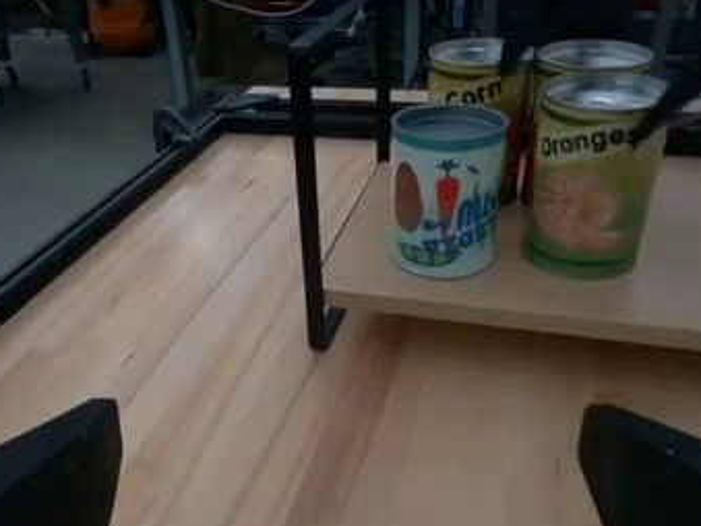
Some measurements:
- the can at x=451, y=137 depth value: 0.37m
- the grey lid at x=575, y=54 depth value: 0.38m
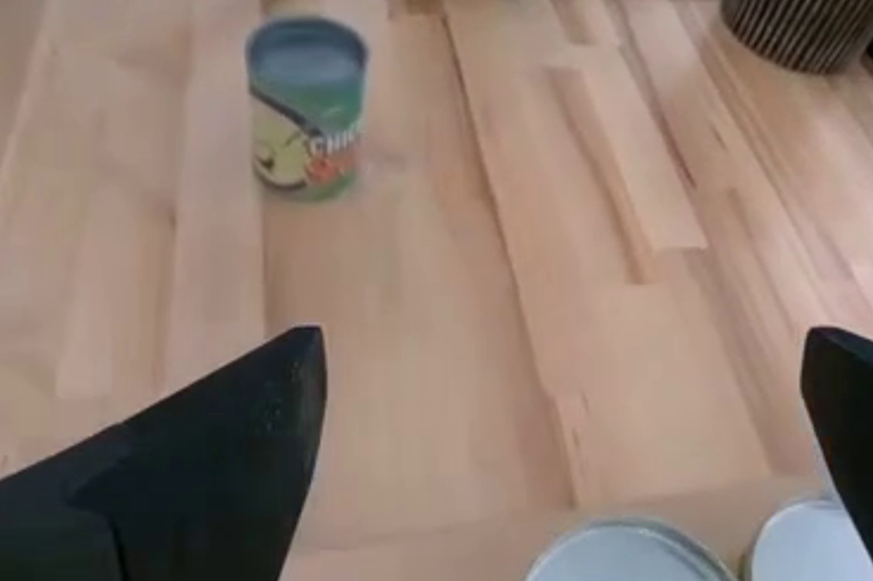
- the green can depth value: 0.42m
